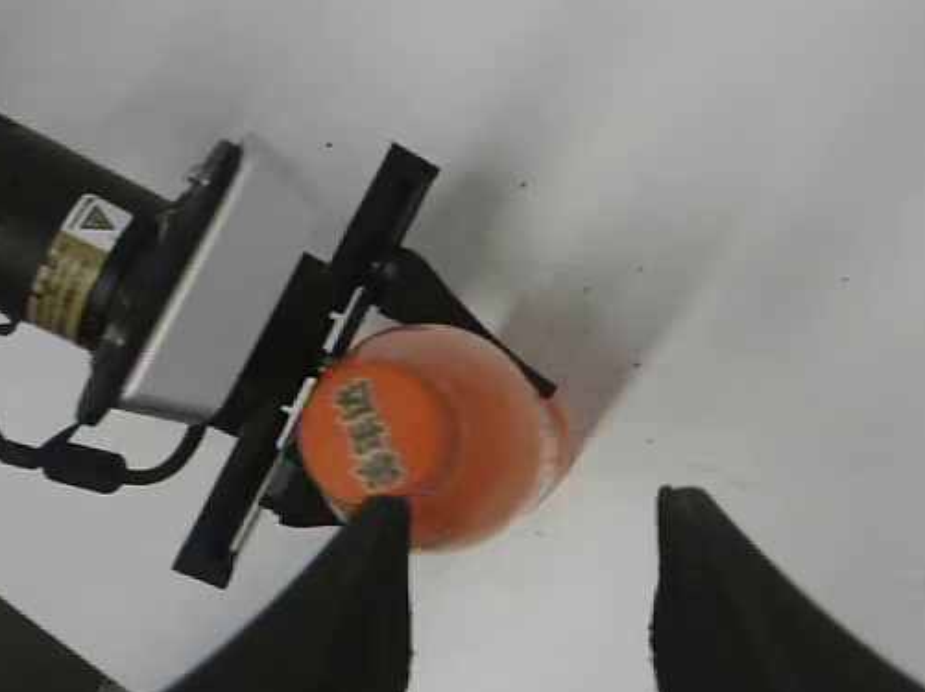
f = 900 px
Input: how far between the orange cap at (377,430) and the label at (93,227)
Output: 6 inches.
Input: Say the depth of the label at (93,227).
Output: 11 inches.
